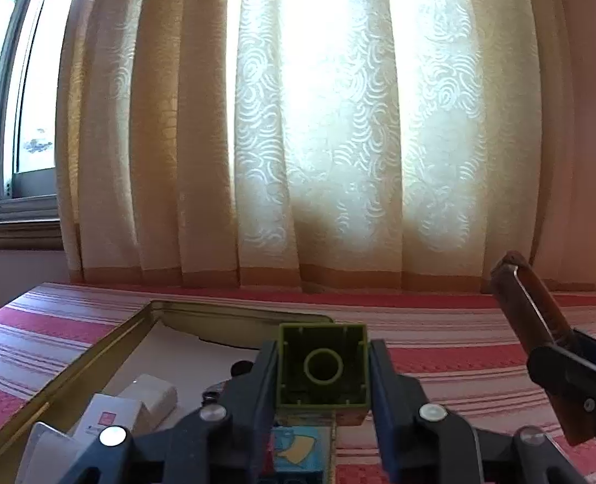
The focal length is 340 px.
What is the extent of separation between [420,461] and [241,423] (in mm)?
44

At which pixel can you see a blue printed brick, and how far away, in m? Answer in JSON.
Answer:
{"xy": [297, 457], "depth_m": 0.154}

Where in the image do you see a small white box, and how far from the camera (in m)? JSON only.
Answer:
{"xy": [151, 397], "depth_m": 0.212}

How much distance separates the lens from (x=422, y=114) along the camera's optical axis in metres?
0.458

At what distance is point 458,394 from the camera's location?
0.852ft

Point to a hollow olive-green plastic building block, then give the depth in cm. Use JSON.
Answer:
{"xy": [322, 365], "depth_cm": 11.0}

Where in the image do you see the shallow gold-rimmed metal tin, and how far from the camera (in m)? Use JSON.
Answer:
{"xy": [113, 339], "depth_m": 0.259}

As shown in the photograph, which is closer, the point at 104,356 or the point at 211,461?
the point at 211,461

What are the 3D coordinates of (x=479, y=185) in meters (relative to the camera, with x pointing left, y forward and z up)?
(-0.280, 0.463, 0.092)

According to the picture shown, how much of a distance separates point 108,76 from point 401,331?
0.556 m

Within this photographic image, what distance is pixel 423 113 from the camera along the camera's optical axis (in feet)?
1.497

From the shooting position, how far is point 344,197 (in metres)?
0.483

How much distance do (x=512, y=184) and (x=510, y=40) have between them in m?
0.264

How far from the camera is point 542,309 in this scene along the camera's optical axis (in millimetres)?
120

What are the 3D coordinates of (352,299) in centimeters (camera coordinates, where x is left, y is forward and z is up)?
(-8.1, 49.4, -8.7)

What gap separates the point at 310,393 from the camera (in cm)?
10.6

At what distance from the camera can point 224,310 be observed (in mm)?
335

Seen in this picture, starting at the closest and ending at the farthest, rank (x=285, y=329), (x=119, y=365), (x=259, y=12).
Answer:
(x=285, y=329) → (x=119, y=365) → (x=259, y=12)

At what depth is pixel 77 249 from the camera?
499mm

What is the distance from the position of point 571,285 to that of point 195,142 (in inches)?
29.47

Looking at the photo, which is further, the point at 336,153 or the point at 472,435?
the point at 336,153
